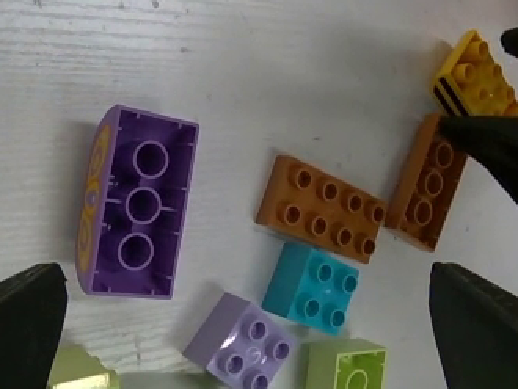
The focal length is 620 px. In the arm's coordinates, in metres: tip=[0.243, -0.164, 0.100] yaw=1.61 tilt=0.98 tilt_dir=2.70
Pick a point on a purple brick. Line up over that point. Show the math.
Purple brick: at (142, 149)
Where the gripper would land: (128, 247)
Offset right in the picture ≈ 0.008 m
Offset up in the picture ≈ 0.034 m
Picture right, in the arm's axes = (cos(yaw), sin(yaw)) = (cos(1.61), sin(1.61)) = (-0.039, 0.999)
Picture up, in the arm's axes = (-sin(yaw), cos(yaw)) = (-0.999, -0.039)
Move = offset right × picture right + offset up × picture up = 0.008 × (-0.039, 0.999) + 0.034 × (-0.999, -0.039) = (-0.034, 0.007) m
Goal = tip + move = (0.243, -0.164) + (-0.034, 0.007) = (0.209, -0.157) m
Length of the move = √((-0.034)² + 0.007²) = 0.035 m
Lined up to begin with (within 0.02 m)? 0.035 ≥ 0.02, so no
